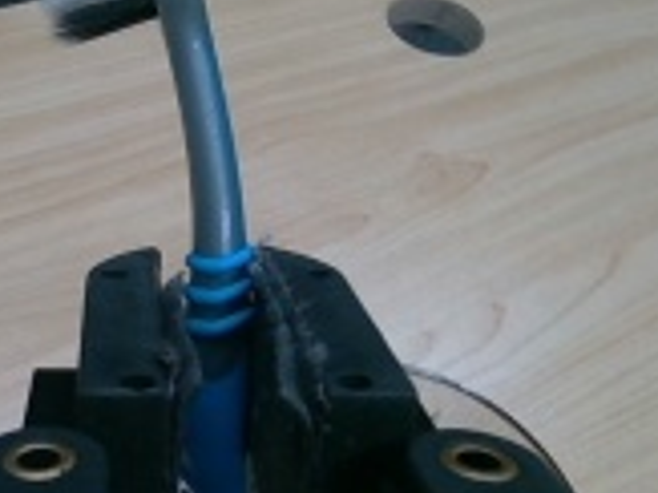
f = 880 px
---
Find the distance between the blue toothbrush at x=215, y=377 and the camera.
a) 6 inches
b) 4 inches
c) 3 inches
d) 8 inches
b
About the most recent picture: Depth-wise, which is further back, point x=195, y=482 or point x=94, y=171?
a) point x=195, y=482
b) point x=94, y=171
b
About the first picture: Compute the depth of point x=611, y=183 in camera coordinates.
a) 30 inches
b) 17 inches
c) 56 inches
b
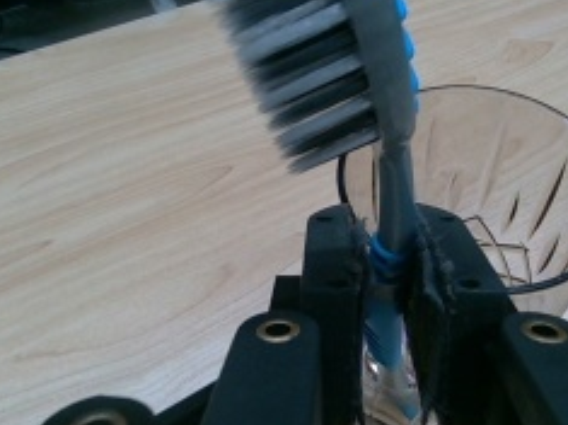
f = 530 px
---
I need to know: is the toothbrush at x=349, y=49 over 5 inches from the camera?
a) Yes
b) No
b
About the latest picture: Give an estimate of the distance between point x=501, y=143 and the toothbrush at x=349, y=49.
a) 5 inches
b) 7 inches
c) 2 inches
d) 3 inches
a
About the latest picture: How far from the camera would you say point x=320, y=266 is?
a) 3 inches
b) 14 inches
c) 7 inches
a
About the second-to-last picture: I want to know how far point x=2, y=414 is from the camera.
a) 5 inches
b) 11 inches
b
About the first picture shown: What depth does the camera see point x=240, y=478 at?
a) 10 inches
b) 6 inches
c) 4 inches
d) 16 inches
c
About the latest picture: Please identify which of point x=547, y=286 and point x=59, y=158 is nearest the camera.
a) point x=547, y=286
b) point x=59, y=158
a
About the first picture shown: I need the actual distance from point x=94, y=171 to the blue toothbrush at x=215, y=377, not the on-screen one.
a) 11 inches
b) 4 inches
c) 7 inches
a
